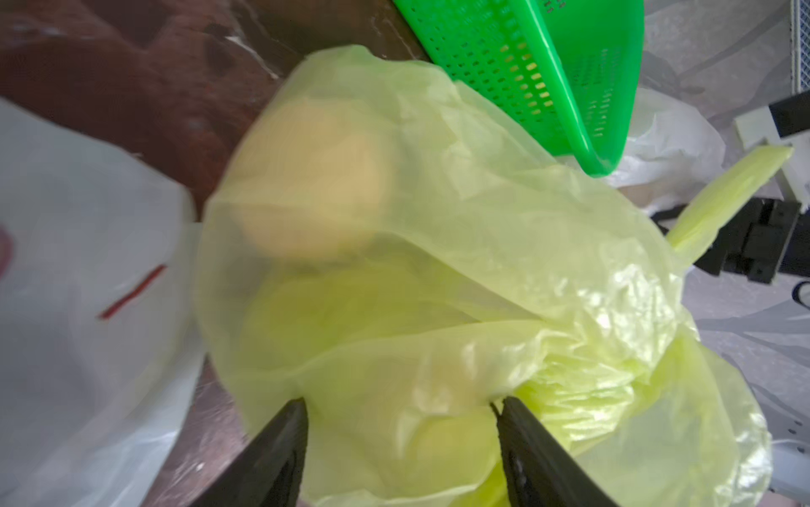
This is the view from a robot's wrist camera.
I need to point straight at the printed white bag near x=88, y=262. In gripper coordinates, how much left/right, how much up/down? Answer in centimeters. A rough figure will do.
Left: 11cm / up: 4cm.
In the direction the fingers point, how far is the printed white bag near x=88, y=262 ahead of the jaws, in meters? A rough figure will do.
Around 0.02m.
